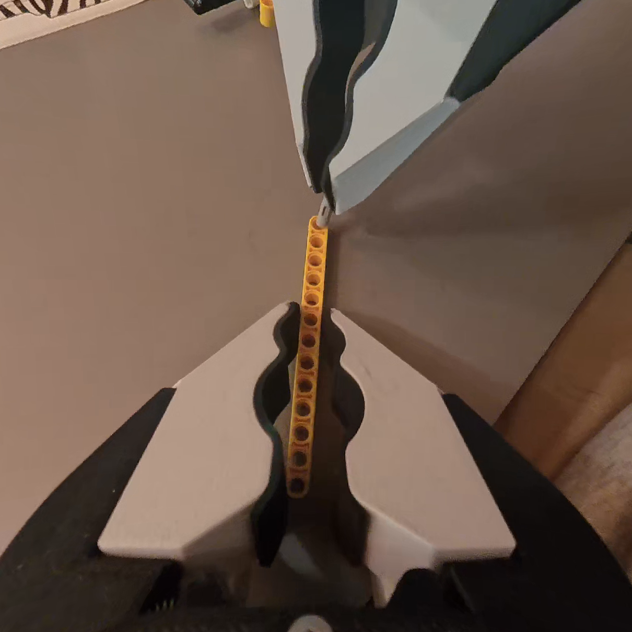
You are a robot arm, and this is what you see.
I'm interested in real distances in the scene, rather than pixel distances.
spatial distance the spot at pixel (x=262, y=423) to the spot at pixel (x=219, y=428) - 1 cm.
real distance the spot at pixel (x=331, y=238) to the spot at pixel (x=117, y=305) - 8 cm.
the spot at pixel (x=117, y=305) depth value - 15 cm.
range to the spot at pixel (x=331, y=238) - 17 cm.
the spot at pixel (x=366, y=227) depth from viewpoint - 18 cm.
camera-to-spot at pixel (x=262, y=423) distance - 9 cm.
